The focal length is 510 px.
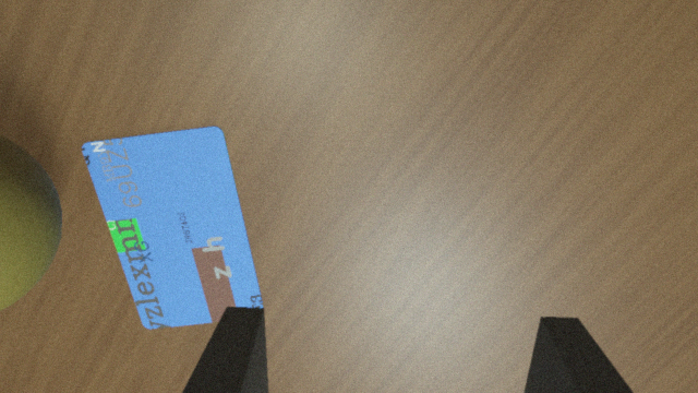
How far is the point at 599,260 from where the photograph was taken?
0.212 m

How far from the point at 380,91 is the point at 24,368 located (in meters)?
0.204

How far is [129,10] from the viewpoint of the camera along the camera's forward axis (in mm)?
172

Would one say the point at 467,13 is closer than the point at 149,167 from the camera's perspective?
Yes

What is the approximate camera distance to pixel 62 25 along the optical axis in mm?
174

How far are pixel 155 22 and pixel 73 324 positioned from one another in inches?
5.40

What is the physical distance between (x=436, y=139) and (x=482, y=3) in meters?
0.049

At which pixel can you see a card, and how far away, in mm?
(176, 224), 203 mm

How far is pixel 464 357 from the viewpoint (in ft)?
0.761

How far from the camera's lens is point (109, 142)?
190mm

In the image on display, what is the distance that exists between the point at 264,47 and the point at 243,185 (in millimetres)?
53

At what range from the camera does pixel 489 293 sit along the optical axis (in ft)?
0.716

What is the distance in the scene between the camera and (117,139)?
0.189 metres

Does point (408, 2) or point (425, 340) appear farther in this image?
point (425, 340)

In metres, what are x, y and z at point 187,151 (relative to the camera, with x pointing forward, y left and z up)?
(0.191, 0.061, 0.017)

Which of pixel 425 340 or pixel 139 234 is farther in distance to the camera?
pixel 425 340

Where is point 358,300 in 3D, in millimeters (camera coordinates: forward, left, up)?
(219, -4, -45)

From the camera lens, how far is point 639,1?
6.79 inches
